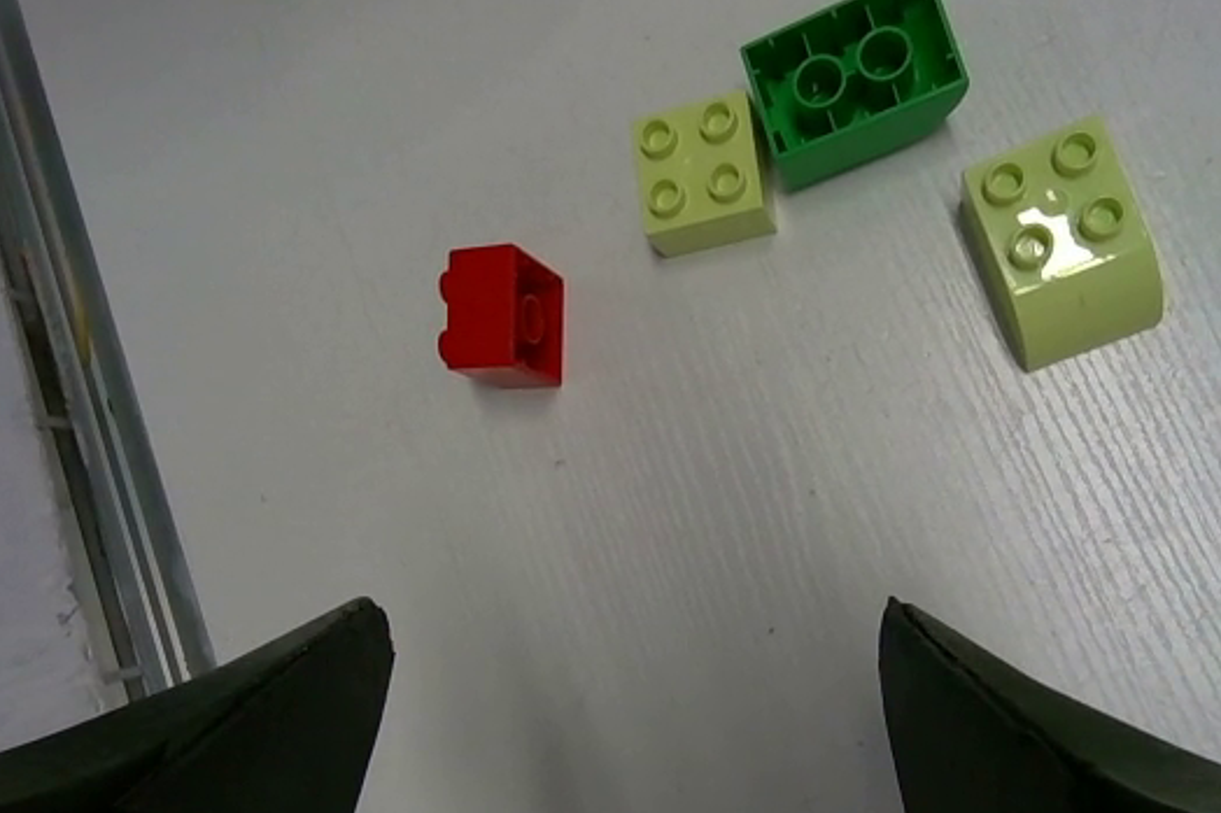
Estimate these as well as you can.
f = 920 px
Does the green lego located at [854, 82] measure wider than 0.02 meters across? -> yes
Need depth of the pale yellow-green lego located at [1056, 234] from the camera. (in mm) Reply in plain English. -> The distance from the camera to the pale yellow-green lego located at [1056, 234] is 205 millimeters.
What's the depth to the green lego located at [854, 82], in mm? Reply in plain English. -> The estimated depth of the green lego located at [854, 82] from the camera is 222 millimeters.
